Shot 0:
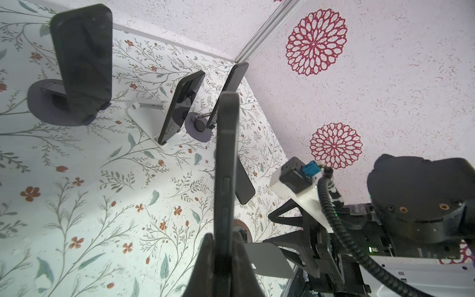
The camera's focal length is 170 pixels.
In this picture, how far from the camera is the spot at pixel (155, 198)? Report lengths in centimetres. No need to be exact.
30 centimeters
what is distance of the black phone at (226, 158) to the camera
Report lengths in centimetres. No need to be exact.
6 centimeters
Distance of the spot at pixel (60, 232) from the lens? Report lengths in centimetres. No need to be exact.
21 centimeters
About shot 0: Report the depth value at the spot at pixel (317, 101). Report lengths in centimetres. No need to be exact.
66 centimeters
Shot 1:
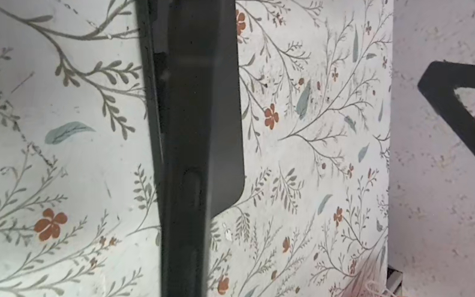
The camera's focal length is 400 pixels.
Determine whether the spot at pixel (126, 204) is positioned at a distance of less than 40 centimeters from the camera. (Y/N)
Y
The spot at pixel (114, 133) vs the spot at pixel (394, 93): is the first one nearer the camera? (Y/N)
Y
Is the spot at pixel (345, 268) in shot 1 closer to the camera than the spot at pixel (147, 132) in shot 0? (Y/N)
N
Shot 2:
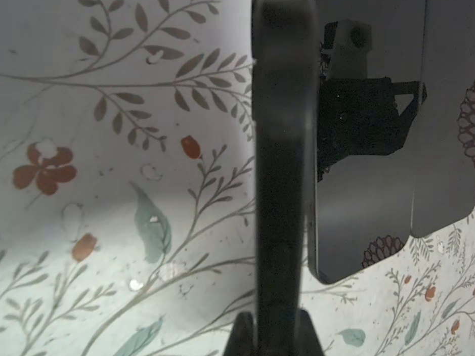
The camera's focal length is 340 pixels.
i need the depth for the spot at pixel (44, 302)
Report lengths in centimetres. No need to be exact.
13 centimeters
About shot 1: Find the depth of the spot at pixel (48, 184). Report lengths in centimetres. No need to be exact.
17 centimeters
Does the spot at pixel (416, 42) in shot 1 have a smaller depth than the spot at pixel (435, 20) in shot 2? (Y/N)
N
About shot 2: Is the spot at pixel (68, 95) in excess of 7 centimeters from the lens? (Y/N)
Y
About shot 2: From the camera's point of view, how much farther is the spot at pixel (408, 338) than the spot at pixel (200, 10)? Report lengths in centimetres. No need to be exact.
12 centimeters
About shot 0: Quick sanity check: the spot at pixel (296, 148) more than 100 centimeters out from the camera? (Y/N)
N
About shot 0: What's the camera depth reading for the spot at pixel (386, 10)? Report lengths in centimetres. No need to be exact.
50 centimeters
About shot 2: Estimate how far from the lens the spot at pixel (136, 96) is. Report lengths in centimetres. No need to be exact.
12 centimeters
